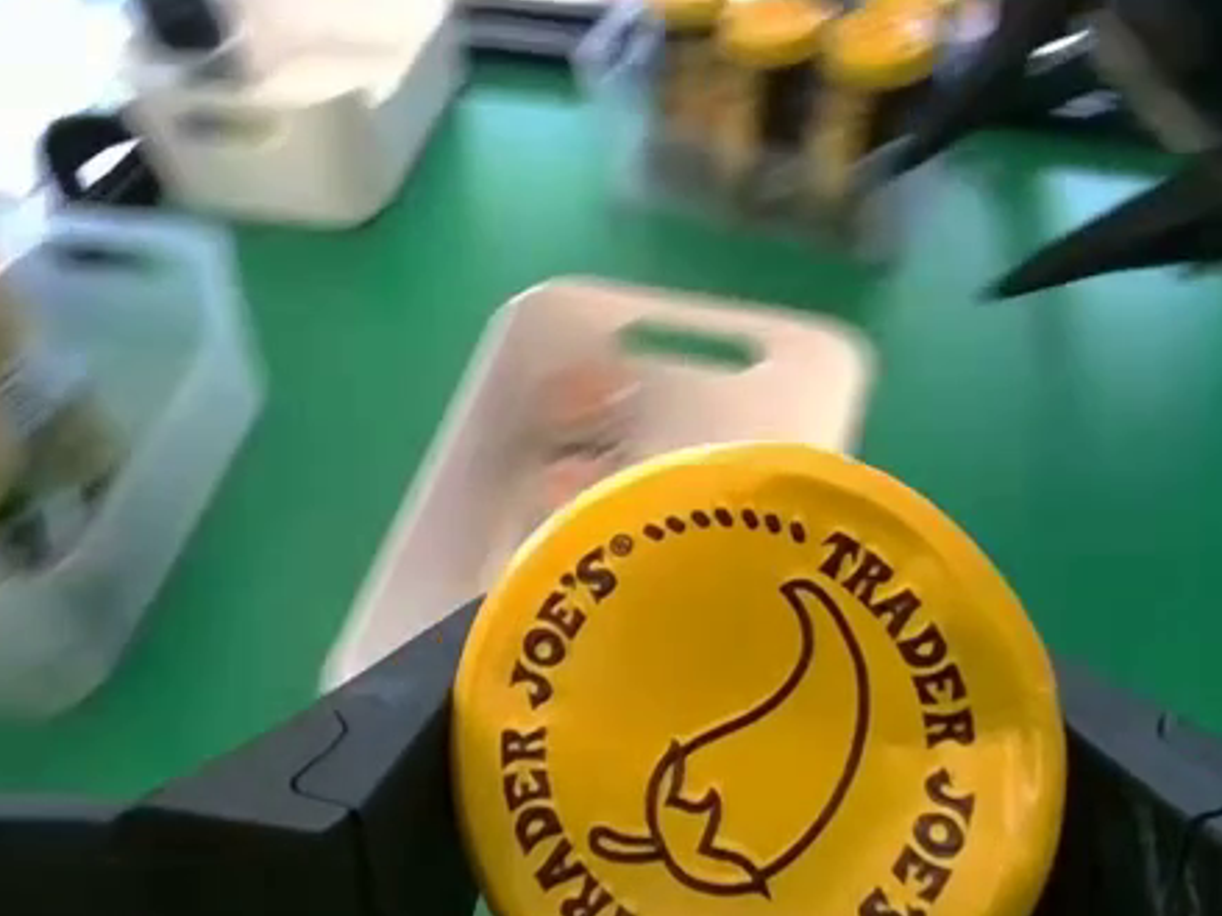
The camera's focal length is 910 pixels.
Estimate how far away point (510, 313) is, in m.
0.34
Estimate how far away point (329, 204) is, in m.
0.49
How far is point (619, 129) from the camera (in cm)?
47.9
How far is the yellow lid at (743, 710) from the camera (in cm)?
7.4
